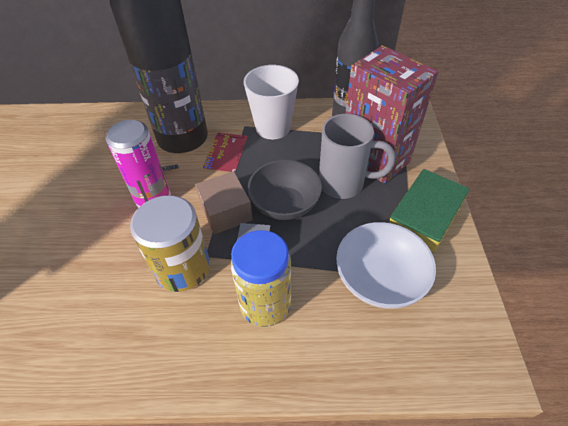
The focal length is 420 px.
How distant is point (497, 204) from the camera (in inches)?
67.04

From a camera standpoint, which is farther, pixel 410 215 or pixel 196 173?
pixel 196 173

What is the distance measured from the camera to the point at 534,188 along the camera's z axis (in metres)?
1.751

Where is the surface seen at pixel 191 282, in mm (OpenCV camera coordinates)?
(-116, 87, 521)

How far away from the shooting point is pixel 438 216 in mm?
563

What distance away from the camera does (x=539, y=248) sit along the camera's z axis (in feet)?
5.144

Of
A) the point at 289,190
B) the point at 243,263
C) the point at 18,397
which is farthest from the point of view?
the point at 289,190

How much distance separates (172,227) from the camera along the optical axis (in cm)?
46.0

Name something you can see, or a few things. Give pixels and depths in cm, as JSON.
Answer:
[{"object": "bowl", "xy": [385, 265], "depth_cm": 54.9}, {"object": "can", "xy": [171, 242], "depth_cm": 45.1}, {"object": "mug", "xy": [348, 160], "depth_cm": 56.2}]

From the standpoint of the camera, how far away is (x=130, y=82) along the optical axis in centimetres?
110.2

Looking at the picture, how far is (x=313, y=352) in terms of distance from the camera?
48.5 cm

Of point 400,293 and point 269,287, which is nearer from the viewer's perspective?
point 269,287

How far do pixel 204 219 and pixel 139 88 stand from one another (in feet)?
0.704

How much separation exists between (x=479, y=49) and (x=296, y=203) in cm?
229.7

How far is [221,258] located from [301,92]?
0.702 meters

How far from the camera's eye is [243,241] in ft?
1.435

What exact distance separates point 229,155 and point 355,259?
0.275 m

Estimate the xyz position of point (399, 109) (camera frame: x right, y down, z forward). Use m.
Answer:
(0.148, -0.132, 0.535)
